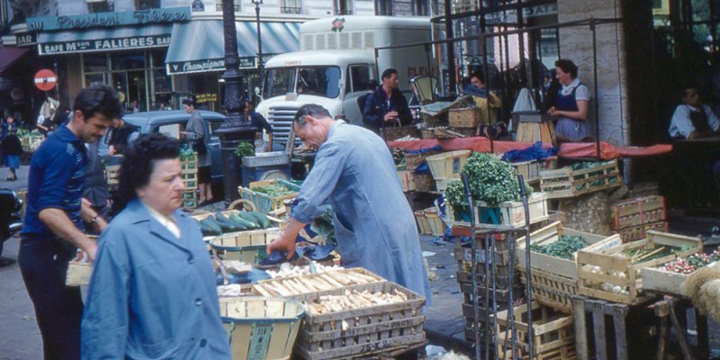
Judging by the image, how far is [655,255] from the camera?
6.81 metres

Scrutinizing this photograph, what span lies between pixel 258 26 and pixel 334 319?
2688 cm

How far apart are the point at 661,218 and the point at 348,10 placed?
2960cm

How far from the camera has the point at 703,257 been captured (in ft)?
20.6

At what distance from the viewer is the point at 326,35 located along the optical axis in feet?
70.9

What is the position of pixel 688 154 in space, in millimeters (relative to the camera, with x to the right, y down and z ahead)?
(4339, -338, 11562)

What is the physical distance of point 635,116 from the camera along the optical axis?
1165 cm

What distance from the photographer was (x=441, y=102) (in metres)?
14.7

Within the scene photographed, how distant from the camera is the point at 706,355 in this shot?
253 inches

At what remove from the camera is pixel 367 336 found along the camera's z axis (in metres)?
4.93

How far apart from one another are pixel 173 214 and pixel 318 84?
1665 centimetres

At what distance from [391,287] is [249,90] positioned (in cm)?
3003

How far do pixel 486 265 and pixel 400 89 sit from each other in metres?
14.4

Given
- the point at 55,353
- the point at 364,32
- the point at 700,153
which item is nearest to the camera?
the point at 55,353

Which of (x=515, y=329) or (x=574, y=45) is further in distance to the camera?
(x=574, y=45)

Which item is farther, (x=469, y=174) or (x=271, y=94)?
(x=271, y=94)

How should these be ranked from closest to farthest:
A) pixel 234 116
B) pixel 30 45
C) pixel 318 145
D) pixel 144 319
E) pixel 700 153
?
pixel 144 319
pixel 318 145
pixel 700 153
pixel 234 116
pixel 30 45

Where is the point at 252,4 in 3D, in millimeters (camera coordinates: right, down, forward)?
(-4328, -7081, 35281)

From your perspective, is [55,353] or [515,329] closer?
[55,353]

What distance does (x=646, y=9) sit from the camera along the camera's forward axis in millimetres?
11641

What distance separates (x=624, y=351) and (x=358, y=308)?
7.47 feet

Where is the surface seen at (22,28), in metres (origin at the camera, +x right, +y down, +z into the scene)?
(-15.19, -6.83, 39.50)

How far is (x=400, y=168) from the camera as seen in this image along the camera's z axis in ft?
43.7
